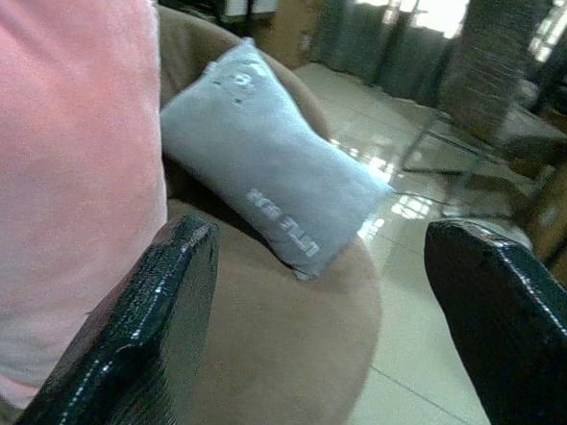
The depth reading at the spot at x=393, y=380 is 94.5 centimetres.
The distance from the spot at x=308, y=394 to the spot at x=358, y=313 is 16.5 centimetres.
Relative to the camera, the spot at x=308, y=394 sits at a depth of 49.7 centimetres.
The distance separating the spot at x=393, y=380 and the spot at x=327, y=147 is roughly 61.6 centimetres.
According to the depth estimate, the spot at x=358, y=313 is 61.9 centimetres from the camera.
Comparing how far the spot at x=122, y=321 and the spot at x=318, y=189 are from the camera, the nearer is the spot at x=122, y=321.
